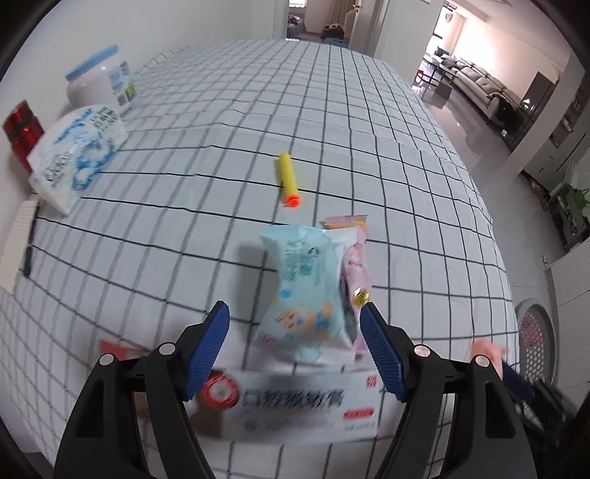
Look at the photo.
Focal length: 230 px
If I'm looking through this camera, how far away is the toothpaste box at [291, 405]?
Looks like 11.6 cm.
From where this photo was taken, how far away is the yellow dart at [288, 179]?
I'd say 22.9 cm.
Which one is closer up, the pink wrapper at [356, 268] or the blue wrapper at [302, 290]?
Should be the blue wrapper.
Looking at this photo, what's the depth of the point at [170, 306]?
Its depth is about 16.8 cm.
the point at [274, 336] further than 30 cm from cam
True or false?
False.
